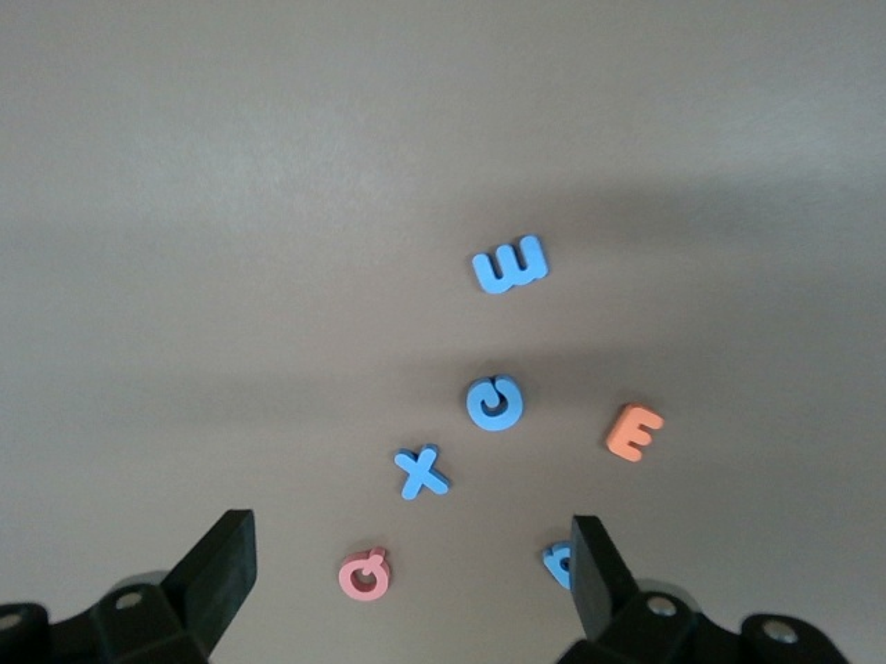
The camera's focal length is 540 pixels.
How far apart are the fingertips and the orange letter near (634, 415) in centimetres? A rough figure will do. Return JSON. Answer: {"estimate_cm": 19}
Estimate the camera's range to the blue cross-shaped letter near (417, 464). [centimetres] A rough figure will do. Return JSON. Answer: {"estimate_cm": 33}
